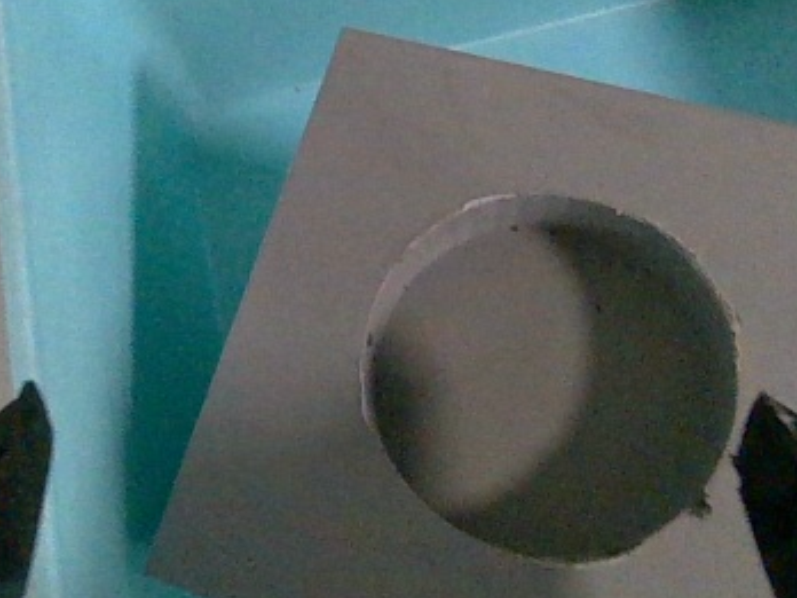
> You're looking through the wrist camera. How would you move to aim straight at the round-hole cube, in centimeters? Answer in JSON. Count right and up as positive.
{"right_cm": 2.7, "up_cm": -1.9}
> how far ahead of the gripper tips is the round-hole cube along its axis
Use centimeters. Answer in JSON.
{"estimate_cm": 2.0}
